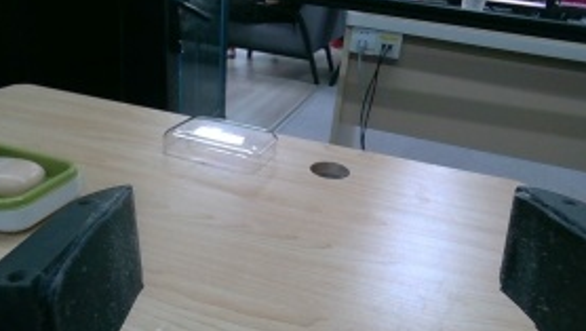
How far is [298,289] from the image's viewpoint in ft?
1.15

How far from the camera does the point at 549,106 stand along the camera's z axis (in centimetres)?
130.6

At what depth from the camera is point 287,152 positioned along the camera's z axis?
0.59 metres

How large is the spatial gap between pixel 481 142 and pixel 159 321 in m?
1.29

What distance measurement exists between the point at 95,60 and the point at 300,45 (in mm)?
1466

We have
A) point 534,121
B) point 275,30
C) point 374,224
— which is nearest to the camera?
point 374,224

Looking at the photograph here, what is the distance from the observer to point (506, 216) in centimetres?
48.7

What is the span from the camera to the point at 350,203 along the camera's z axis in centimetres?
48.4

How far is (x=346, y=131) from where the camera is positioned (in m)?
1.52

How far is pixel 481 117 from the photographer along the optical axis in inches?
53.93

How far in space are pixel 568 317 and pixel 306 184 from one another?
435 mm

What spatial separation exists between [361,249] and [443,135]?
1109 millimetres

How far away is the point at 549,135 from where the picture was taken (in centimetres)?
133.5

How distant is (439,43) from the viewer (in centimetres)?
132.8

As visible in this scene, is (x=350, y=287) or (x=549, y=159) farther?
(x=549, y=159)

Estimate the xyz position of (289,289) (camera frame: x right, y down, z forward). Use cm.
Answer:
(-0.2, 9.6, 34.9)

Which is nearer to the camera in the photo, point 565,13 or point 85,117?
point 85,117

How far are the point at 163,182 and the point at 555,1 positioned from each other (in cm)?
150.2

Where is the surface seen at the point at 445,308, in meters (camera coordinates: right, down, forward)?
(0.117, 0.110, 0.343)

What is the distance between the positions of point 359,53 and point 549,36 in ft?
1.71

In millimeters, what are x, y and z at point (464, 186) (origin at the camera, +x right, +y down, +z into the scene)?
(205, 25, 543)

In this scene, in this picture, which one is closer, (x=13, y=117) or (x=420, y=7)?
(x=13, y=117)

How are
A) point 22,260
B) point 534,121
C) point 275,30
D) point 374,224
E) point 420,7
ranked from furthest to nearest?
point 275,30 → point 534,121 → point 420,7 → point 374,224 → point 22,260
